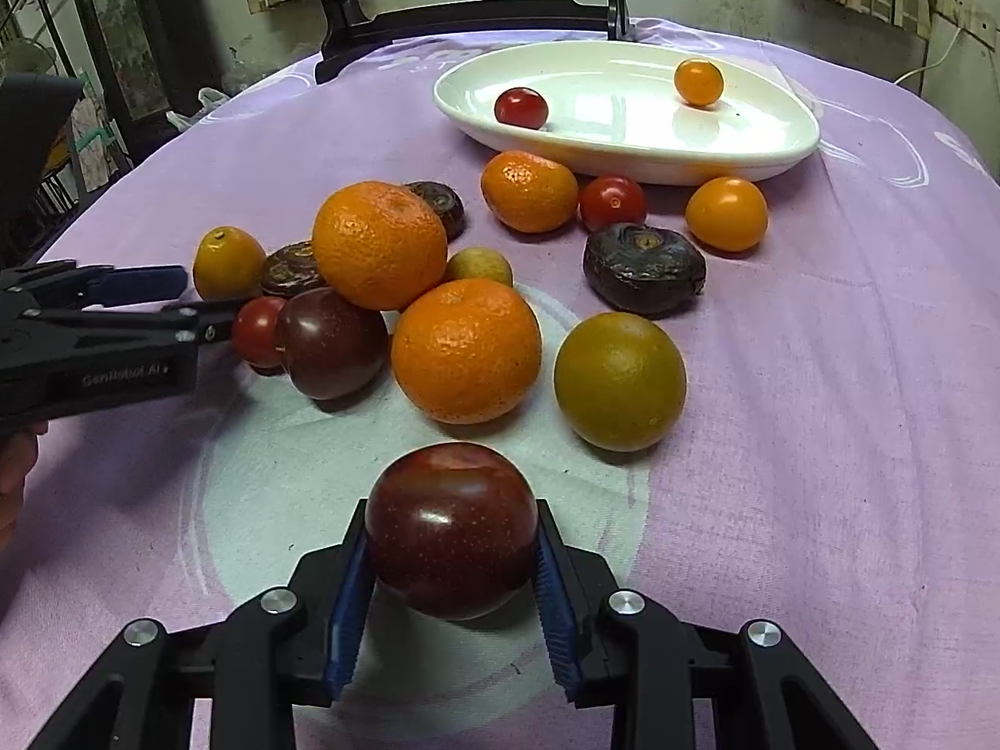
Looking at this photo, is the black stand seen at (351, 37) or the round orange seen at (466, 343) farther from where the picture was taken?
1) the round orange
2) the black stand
2) the black stand
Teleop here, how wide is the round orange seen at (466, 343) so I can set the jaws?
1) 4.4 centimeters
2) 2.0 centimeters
1) 4.4 centimeters
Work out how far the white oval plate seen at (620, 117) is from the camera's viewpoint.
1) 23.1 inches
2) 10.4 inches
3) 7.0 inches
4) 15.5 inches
2) 10.4 inches
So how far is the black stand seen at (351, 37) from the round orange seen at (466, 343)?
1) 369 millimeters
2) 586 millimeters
2) 586 millimeters
